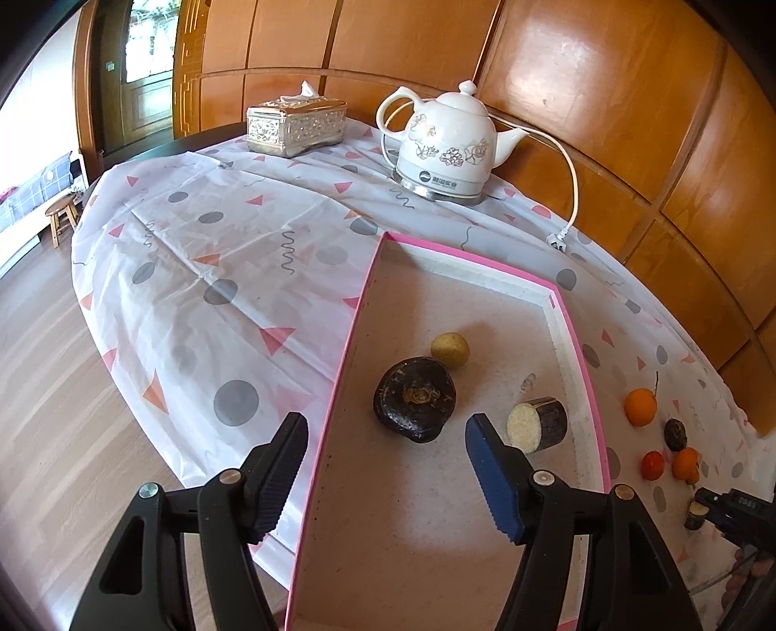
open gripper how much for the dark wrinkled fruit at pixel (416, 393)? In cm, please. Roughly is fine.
4 centimetres

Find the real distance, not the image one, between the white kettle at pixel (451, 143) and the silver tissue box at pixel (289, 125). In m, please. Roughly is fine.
0.27 metres

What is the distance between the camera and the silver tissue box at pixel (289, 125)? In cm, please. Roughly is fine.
39 centimetres

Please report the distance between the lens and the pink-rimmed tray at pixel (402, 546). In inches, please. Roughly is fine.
5 inches

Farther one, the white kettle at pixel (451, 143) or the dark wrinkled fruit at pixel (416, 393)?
The white kettle

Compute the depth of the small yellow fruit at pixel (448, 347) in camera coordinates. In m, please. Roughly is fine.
0.20 metres

